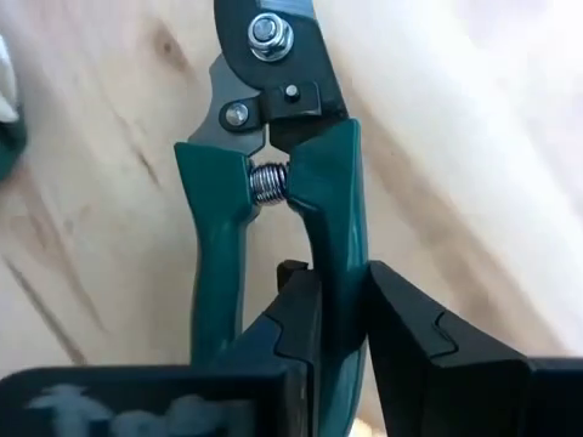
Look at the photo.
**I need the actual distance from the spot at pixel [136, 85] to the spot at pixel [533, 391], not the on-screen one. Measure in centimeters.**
About 14.0 cm.

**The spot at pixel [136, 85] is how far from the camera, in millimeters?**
About 136 mm.

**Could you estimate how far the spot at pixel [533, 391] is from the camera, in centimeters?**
About 3.6 cm.

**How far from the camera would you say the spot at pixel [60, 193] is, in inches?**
About 5.3 in.

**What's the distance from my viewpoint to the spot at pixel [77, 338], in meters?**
About 0.134 m.

